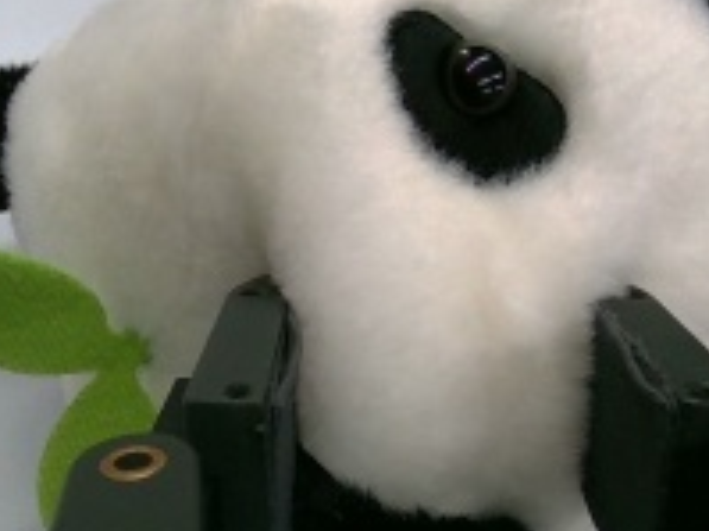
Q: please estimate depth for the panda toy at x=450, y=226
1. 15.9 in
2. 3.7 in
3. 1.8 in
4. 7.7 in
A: 2. 3.7 in
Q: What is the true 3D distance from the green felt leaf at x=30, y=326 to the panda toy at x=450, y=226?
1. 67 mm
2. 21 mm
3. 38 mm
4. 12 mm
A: 1. 67 mm
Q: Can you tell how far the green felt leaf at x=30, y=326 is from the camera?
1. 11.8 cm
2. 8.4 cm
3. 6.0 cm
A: 1. 11.8 cm
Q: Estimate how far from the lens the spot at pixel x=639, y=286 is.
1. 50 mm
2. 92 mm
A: 2. 92 mm
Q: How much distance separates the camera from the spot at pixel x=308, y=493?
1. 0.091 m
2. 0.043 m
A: 1. 0.091 m
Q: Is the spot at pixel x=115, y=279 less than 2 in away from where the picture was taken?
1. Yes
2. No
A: 2. No
